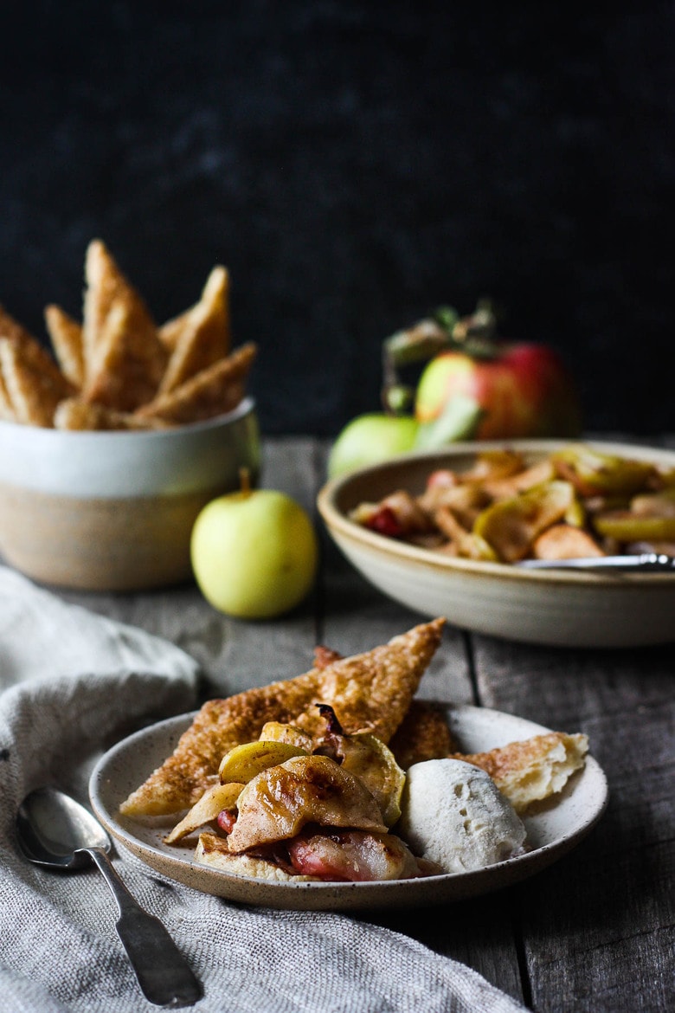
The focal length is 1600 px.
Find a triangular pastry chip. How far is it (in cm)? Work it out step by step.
Location: (293, 703)
Endpoints: (120, 806), (440, 642)
Apparent span = sqrt((440 - 120)**2 + (806 - 642)**2) = 360 px
Real span ~ 14.0 cm
Depth = focal length * real span / apparent span = 1600 * 14.0 / 360 = 62.2 cm
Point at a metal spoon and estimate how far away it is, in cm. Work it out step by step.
Location: (136, 928)
Endpoints: (30, 792), (190, 1005)
Apparent span = sqrt((190 - 30)**2 + (1005 - 792)**2) = 266 px
Real span ~ 9.6 cm
Depth = focal length * real span / apparent span = 1600 * 9.6 / 266 = 57.7 cm
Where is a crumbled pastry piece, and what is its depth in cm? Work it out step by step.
Location: (532, 766)
Endpoints: (453, 758), (587, 751)
Apparent span = sqrt((587 - 453)**2 + (758 - 751)**2) = 134 px
Real span ~ 4.9 cm
Depth = focal length * real span / apparent span = 1600 * 4.9 / 134 = 58.5 cm
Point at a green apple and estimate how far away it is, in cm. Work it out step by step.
Location: (254, 553)
Endpoints: (234, 493), (274, 616)
Apparent span = sqrt((274 - 234)**2 + (616 - 493)**2) = 129 px
Real span ~ 7.0 cm
Depth = focal length * real span / apparent span = 1600 * 7.0 / 129 = 86.8 cm
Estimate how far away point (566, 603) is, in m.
0.735
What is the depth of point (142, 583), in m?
0.916
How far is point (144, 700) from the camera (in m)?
0.713
